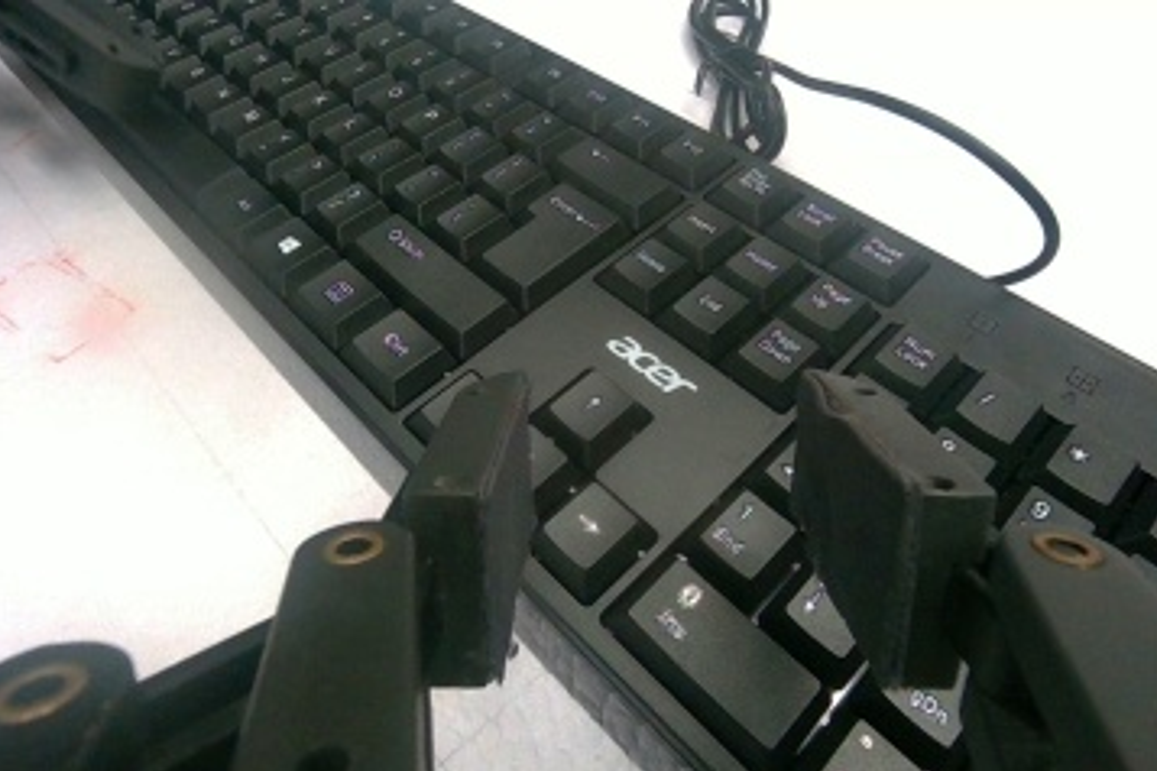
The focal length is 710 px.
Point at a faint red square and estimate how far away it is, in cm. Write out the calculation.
Location: (46, 302)
Endpoints: (23, 346), (78, 270)
Size in the image = √((78 - 23)² + (346 - 270)²) = 94 px
Physical size ≈ 2.7 cm
Distance from the camera = focal length · physical size / size in the image = 710 · 2.7 / 94 = 20.4 cm
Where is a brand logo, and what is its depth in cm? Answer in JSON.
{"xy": [633, 354], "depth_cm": 15.8}
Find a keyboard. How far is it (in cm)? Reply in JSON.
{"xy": [468, 218], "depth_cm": 18.0}
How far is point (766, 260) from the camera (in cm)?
16.7
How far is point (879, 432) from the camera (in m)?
0.080
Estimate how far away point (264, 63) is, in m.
0.232
